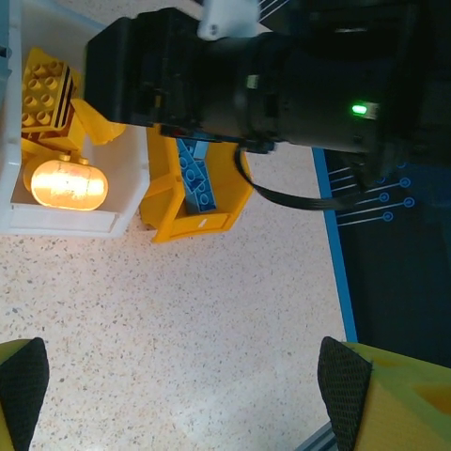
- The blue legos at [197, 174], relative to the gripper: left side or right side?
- right
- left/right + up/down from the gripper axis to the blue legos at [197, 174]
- 0.6 inches to the right, 2.9 inches down
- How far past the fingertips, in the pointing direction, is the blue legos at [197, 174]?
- about 13.8 inches
